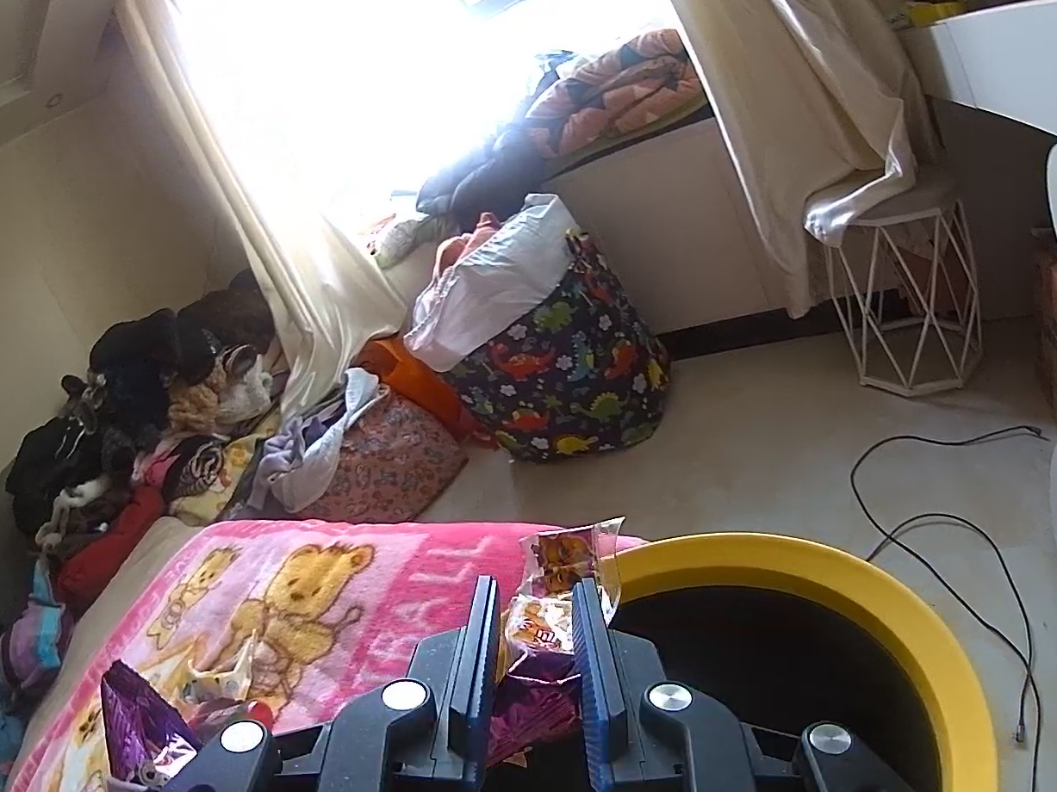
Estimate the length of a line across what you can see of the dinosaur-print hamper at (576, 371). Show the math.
Actual size ~ 50.4 cm
Edges: (507, 449), (633, 308)
Size in the image = sqrt((633 - 507)**2 + (449 - 308)**2) = 189 px
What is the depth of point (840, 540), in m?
0.800
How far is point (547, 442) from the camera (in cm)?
136.4
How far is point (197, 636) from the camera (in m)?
0.536
